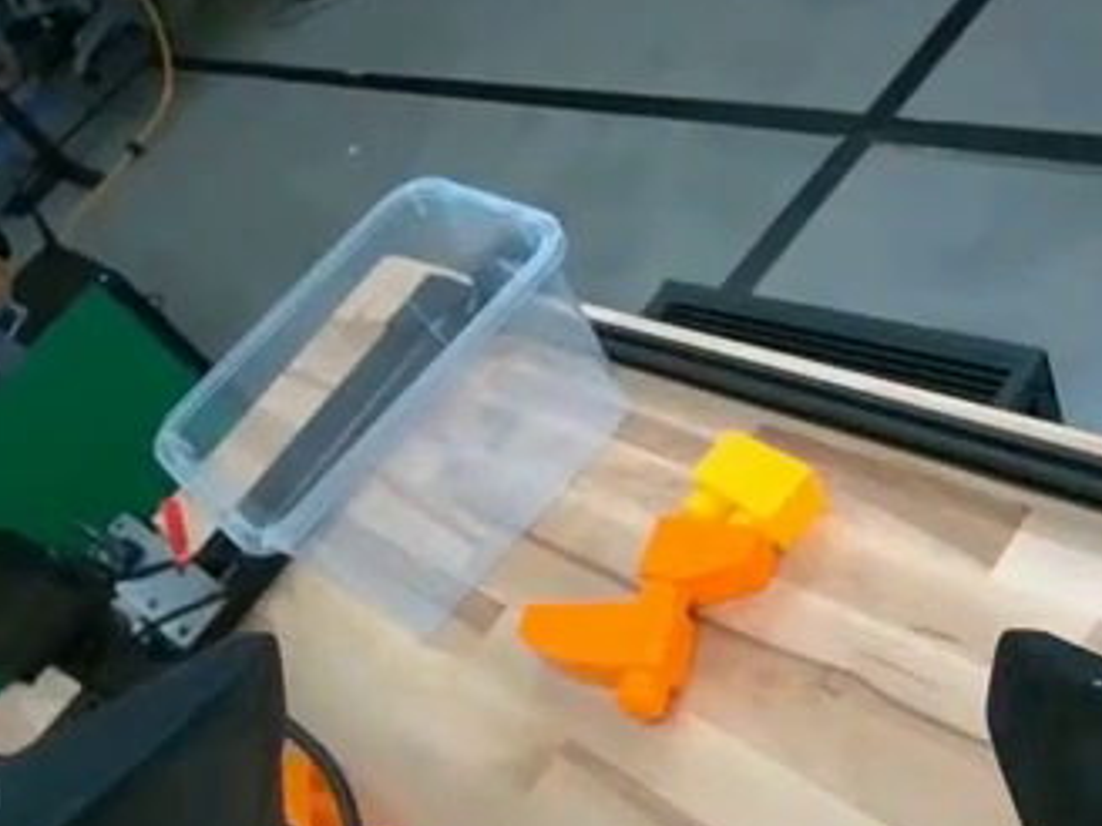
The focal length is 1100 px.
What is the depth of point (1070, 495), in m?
0.533
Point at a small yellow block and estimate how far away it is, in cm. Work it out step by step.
Position in the image: (754, 488)
Opposite edges: (701, 467), (820, 513)
Span in the image = sqrt((820 - 701)^2 + (513 - 467)^2) = 128 px
True span ≈ 7.0 cm
Distance = focal length * true span / span in the image = 1100 * 7.0 / 128 = 60.2 cm
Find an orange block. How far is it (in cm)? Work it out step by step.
Position in the image: (619, 643)
Opposite edges: (562, 668), (694, 646)
Span in the image = sqrt((694 - 562)^2 + (668 - 646)^2) = 134 px
True span ≈ 7.3 cm
Distance = focal length * true span / span in the image = 1100 * 7.3 / 134 = 59.9 cm
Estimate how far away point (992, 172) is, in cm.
191.7
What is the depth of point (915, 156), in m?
2.038
